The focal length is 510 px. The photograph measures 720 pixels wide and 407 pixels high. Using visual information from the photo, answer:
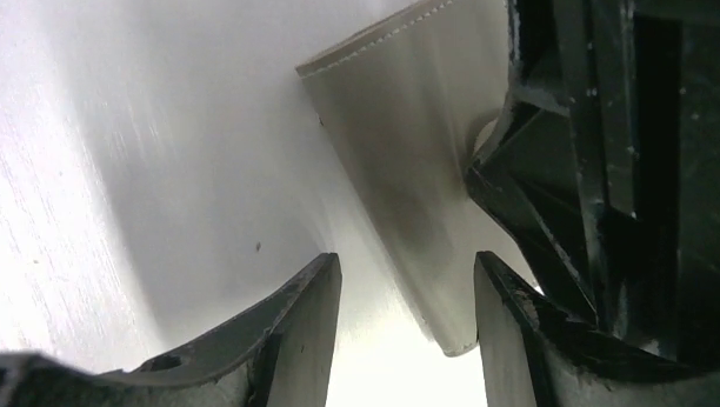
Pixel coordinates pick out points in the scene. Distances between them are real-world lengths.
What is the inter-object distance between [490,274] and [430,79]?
60 mm

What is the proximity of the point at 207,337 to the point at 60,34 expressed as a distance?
7.9 centimetres

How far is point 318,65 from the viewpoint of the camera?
137mm

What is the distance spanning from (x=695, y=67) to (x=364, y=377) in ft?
0.458

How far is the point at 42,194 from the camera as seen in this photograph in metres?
0.122

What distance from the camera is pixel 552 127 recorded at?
10.2 cm

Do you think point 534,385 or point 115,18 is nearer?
point 534,385

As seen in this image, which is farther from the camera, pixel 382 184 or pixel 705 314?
pixel 382 184

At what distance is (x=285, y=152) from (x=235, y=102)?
18 millimetres

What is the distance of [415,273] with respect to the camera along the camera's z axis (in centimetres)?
16.1

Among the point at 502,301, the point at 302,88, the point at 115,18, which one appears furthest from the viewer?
the point at 302,88

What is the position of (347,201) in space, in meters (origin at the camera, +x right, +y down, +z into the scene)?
(-0.003, -0.001, 0.155)

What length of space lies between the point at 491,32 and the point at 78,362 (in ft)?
0.468

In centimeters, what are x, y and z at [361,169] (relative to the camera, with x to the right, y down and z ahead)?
(0.1, -1.0, 14.8)

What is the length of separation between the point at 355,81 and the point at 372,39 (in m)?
0.013

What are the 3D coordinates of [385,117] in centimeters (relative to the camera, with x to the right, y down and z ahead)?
(0.7, -2.4, 14.3)

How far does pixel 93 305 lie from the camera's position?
0.129 metres

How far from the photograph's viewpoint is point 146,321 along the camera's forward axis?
13.5 centimetres

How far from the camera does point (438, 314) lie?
16.7 cm

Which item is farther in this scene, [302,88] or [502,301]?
[302,88]

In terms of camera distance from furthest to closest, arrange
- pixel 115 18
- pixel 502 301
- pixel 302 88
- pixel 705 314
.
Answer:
pixel 302 88 > pixel 115 18 > pixel 502 301 > pixel 705 314

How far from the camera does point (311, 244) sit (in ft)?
0.495

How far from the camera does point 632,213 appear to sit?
6.6 centimetres
